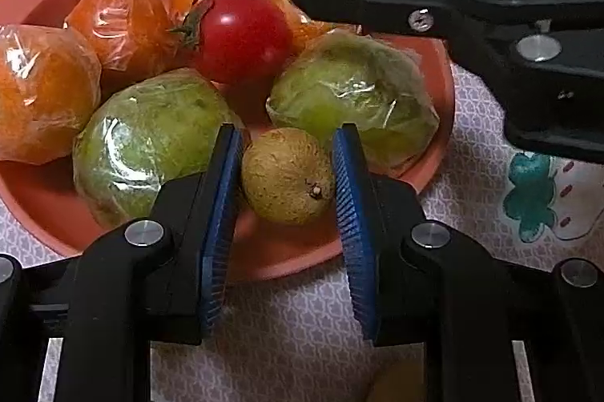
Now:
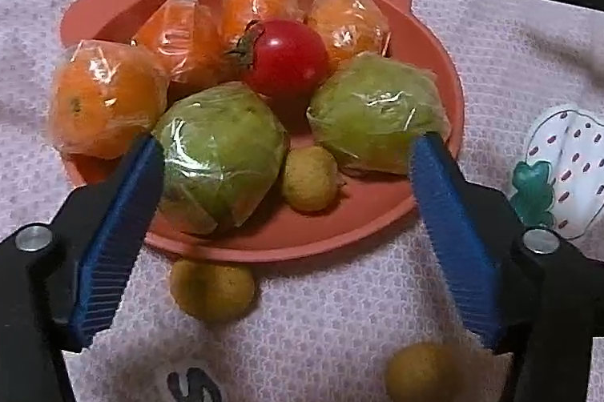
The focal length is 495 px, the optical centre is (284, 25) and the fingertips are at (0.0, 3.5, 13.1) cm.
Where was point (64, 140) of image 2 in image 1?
out of view
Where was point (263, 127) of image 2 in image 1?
[213, 125]
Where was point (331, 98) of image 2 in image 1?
[294, 86]
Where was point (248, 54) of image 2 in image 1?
[194, 33]
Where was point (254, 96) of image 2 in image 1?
[205, 85]
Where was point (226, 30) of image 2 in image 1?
[174, 5]
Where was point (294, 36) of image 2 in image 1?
[249, 11]
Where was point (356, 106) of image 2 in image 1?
[324, 96]
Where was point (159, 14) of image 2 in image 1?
out of view
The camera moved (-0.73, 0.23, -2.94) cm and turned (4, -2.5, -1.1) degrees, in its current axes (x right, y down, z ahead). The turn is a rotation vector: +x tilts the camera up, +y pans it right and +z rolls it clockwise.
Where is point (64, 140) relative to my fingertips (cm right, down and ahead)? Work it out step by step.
Same point in image 1: out of view, so can't triangulate
Depth: about 14.7 cm
Right of the camera: about -7.2 cm
Down from the camera: about 3.8 cm
Offset = (right, down, depth) - fingertips = (-7.2, 3.8, 14.7) - (0.0, 3.5, 13.1) = (-7.2, 0.3, 1.6) cm
Would closing now pinch that exact spot? no
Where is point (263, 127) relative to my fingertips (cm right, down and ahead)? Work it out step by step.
Same point in image 1: (213, 125)
Lens distortion: small
Corrected for the turn = (213, 125) rotated by (-4, 2.5, 1.1) degrees = (232, 160)
Parallax in y = 160 - 127 = 33 px
Pixels from centre = 160 - 25 = 135 px
Depth = (focal length * move down - pixels from centre * move ahead) / parallax = (495 * 0.23 - 135 * (-2.94)) / 33 = (113.85 - (-396.9)) / 33 = 510.75 / 33 = 15.5 cm
Right of the camera = (x - centre x) * depth / focal length = (263 - 284) * 15.5 / 495 = -0.7 cm
Down from the camera = (y - centre y) * depth / focal length = (127 - 25) * 15.5 / 495 = 3.2 cm
Offset = (right, down, depth) - fingertips = (-0.7, 3.2, 15.5) - (0.0, 3.5, 13.1) = (-0.7, -0.3, 2.4) cm
Would closing now pinch that exact spot? no
